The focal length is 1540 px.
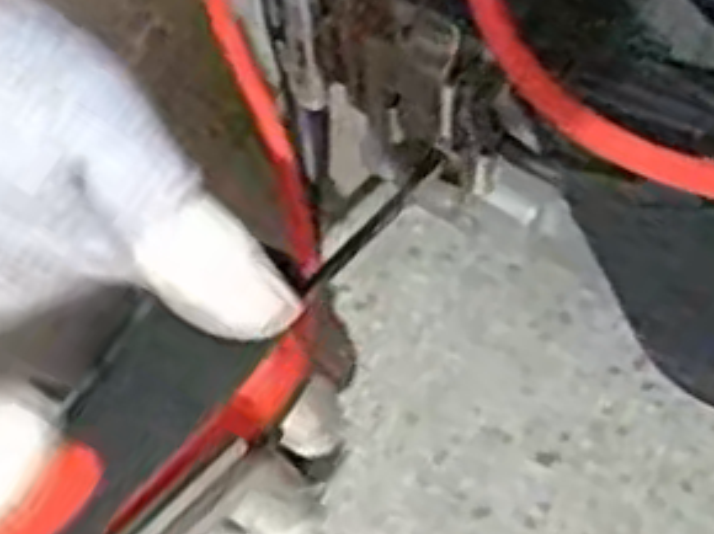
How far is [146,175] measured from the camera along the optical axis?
0.313 m

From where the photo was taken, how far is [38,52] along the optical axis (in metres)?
0.309

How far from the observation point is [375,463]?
1.286 ft

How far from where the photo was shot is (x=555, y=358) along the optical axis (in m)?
0.410

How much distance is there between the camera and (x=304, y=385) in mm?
358

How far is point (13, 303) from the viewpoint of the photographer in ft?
1.095

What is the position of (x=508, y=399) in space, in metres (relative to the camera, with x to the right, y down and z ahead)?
(0.040, 0.035, 0.402)

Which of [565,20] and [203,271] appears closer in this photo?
[565,20]

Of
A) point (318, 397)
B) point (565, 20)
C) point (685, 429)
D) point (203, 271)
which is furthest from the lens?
point (685, 429)

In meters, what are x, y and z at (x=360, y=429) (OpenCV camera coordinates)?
(0.001, 0.042, 0.397)

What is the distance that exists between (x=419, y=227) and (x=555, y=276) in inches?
1.59

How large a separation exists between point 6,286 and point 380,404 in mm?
111

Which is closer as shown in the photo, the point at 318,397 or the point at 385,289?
the point at 318,397

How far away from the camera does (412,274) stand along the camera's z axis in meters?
0.429

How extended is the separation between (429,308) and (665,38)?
0.179 metres

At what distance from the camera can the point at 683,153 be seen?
9.88 inches

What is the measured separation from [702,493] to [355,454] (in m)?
0.088

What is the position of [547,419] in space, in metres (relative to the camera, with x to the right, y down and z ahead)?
(0.050, 0.040, 0.398)

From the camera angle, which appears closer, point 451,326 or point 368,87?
point 368,87

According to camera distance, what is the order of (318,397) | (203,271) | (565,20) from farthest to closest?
(318,397) > (203,271) > (565,20)

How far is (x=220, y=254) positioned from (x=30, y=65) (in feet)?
0.175

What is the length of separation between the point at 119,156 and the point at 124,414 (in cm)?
6.4

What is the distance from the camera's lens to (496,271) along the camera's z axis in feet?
1.402
